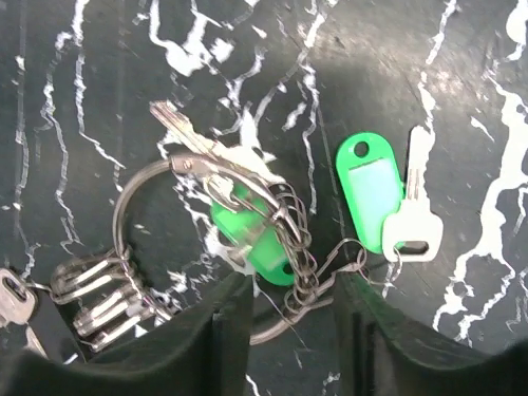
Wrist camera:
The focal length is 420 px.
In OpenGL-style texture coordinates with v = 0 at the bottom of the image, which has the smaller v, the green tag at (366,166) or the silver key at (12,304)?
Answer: The silver key
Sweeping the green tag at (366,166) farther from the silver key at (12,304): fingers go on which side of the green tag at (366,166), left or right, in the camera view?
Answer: Left
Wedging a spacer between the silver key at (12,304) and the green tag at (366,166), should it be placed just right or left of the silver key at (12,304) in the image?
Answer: Right
